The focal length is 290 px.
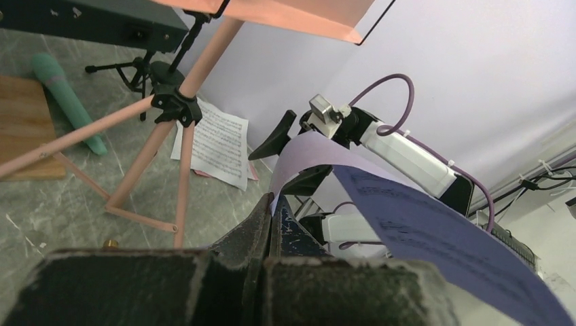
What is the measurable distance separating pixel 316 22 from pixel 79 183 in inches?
18.13

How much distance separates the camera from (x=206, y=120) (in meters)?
0.85

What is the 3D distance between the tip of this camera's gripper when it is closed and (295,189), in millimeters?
380

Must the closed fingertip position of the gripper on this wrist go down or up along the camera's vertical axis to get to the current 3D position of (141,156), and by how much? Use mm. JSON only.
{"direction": "up", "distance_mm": 29}

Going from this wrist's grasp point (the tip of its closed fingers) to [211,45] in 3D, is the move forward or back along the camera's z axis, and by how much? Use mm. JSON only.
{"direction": "forward", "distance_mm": 159}

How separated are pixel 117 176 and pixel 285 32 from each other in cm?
58.9

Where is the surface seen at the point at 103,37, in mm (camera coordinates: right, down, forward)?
(-200, -139, 316)

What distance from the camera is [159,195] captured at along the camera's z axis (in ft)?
1.92

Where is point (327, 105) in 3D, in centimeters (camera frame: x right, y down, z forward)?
(6.9, -10.2, 50.7)

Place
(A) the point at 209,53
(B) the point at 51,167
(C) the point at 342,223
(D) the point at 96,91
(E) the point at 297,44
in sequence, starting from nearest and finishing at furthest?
(A) the point at 209,53, (B) the point at 51,167, (C) the point at 342,223, (D) the point at 96,91, (E) the point at 297,44

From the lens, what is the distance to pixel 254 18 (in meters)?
0.19

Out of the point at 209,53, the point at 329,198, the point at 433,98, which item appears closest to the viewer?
the point at 209,53

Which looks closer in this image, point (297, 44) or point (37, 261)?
point (37, 261)

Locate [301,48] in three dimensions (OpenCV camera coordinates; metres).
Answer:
(0.040, -0.333, 0.838)

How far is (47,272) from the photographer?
0.03m

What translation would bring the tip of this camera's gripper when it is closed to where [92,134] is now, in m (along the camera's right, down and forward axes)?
(-0.225, -0.053, 0.196)

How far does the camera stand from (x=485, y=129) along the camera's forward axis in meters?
0.76

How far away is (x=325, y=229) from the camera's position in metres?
0.62

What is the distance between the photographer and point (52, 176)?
459 mm

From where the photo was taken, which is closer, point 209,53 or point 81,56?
point 209,53

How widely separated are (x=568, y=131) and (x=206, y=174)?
88.1 centimetres

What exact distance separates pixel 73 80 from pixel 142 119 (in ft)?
0.51

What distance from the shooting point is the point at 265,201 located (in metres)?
0.13

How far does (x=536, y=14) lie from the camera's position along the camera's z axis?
0.65 meters

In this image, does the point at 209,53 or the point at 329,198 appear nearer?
the point at 209,53

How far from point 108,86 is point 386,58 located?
69.5 cm

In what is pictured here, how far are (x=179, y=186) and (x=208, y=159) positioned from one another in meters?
0.37
